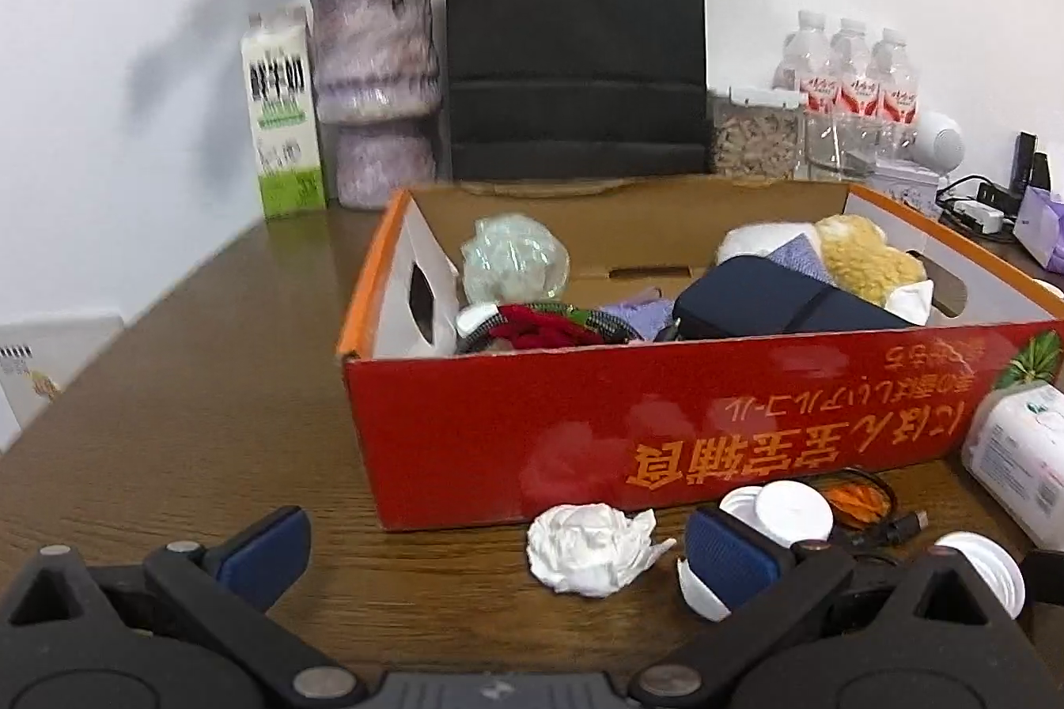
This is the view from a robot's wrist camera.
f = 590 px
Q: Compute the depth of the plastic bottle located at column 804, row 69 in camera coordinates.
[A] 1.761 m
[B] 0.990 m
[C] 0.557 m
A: C
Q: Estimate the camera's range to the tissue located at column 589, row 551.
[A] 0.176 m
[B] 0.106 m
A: A
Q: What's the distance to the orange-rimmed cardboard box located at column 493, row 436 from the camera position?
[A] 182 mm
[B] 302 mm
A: A
